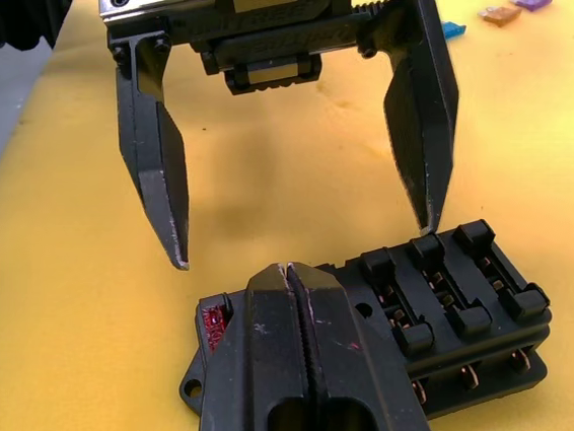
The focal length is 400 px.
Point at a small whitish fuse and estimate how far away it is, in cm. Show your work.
Pixel: (499, 15)
Endpoints: (481, 16), (517, 16)
Apparent span = 517 − 481 = 36 px
Actual span ≈ 2.0 cm
Distance = focal length × actual span / apparent span = 400 × 2.0 / 36 = 22.2 cm
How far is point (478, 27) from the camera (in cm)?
22.7
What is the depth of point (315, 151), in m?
0.180
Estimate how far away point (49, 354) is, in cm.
13.6
